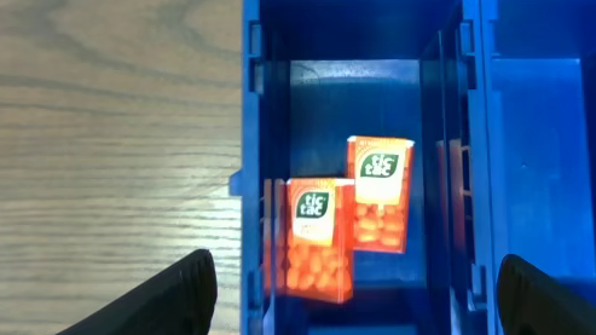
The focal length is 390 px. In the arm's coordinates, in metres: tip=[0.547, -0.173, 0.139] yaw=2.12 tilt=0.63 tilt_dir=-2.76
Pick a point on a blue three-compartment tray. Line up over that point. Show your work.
Blue three-compartment tray: pixel (559, 91)
Where the gripper would land: (337, 234)
Error right in the image ≈ 0.135 m
Error up in the image ≈ 0.086 m
Image right, in the arm's axes = (cos(yaw), sin(yaw)) = (cos(2.12), sin(2.12)) = (-0.522, 0.853)
Image up, in the arm's axes = (-sin(yaw), cos(yaw)) = (-0.853, -0.522)
Move = error right × image right + error up × image up = 0.135 × (-0.522, 0.853) + 0.086 × (-0.853, -0.522) = (-0.144, 0.070) m
Goal = tip + move = (0.547, -0.173) + (-0.144, 0.070) = (0.403, -0.103) m
Distance to move = √((-0.144)² + 0.070²) = 0.160 m
Lined up to begin with (within 0.02 m)? 0.160 ≥ 0.02, so no
